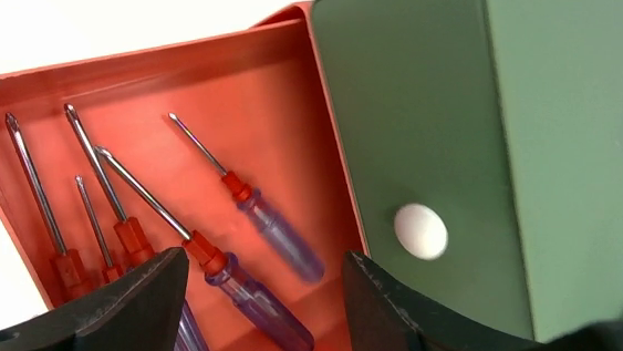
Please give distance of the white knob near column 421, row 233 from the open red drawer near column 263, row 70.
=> 13.4 centimeters.
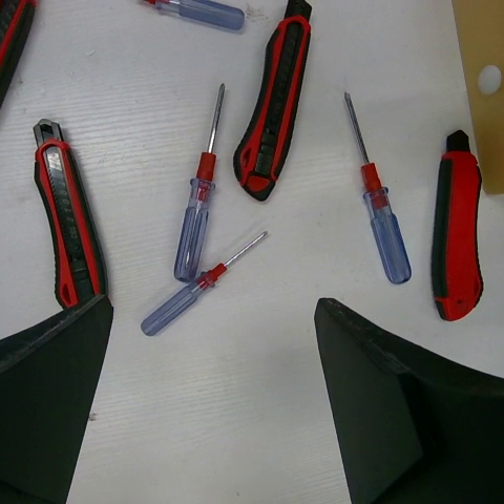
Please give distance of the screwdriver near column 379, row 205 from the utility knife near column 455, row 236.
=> 6.9 centimeters.
